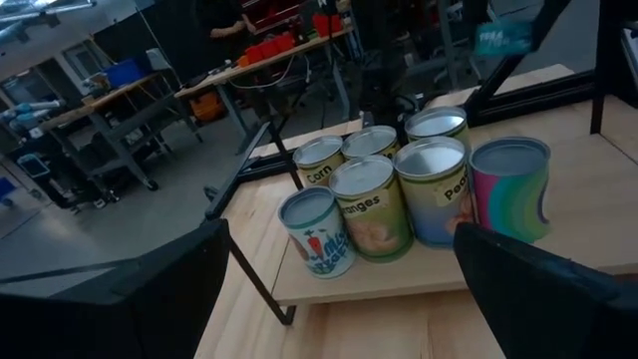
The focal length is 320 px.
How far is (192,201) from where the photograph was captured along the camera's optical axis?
2.876 meters

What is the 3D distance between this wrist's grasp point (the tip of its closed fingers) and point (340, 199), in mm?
214

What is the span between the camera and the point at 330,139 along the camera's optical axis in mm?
426

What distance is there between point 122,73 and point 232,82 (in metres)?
1.239

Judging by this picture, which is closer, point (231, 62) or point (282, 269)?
point (282, 269)

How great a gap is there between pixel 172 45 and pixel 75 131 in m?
1.441

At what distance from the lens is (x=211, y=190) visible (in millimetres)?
724

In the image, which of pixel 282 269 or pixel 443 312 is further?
pixel 282 269

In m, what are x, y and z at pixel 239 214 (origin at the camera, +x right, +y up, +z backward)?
(-0.164, -0.065, -0.650)

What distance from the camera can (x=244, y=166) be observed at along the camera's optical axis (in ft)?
2.619

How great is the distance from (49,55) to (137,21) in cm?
142.7

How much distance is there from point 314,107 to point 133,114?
205.3 centimetres

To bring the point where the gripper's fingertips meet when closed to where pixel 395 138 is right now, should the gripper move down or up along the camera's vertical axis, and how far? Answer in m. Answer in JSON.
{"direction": "up", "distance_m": 0.070}

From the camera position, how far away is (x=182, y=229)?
2.522 meters

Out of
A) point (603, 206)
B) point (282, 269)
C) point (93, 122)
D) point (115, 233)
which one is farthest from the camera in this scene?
point (93, 122)

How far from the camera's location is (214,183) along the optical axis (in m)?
3.010

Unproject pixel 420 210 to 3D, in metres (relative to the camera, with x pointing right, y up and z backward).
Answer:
(0.098, -0.028, -0.320)

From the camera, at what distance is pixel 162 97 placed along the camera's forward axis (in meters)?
3.742

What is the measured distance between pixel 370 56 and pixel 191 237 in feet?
1.737

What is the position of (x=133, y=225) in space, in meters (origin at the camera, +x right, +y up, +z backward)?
(-1.718, -0.395, -2.929)

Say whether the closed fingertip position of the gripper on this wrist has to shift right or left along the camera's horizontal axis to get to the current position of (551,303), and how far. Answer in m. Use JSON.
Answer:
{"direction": "right", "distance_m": 0.041}

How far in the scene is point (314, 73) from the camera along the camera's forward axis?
353.9 cm

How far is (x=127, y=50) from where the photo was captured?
4.074 metres

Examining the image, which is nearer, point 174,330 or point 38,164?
point 174,330

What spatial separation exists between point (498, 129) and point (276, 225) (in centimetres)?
42.4

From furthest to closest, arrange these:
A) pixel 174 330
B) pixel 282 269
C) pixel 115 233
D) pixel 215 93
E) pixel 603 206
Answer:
1. pixel 215 93
2. pixel 115 233
3. pixel 282 269
4. pixel 603 206
5. pixel 174 330

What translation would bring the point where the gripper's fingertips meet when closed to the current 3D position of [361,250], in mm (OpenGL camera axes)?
(34, -56, -248)
